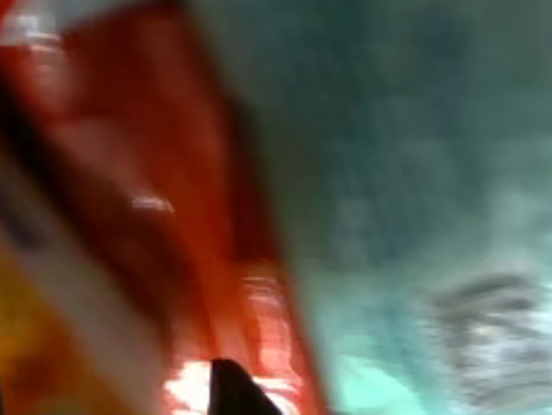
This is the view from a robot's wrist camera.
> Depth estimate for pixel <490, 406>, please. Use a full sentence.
From the look of it, pixel <490, 406> is 122 mm from the camera.
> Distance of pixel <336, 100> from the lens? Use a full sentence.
Along the camera's viewing axis, pixel <336, 100> is 96 mm out.
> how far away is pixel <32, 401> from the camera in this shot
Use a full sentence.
The depth at pixel <32, 401> is 95 mm.
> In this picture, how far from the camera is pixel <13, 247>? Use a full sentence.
The distance between the camera and pixel <13, 247> comes out to 96 mm.
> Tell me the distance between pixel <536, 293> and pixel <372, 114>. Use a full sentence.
A string stretched from pixel <536, 293> to pixel <372, 114> would measure 34 mm.
